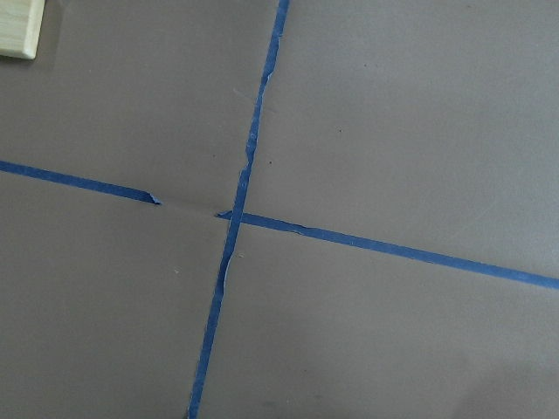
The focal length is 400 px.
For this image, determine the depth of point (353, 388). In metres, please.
I'd say 0.389 m.
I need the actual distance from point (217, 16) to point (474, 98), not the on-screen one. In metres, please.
Looks like 0.259 m.
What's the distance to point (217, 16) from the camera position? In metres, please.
0.388 m, roughly.
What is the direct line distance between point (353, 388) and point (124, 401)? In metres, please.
roughly 0.222 m
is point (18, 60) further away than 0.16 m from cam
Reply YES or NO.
YES
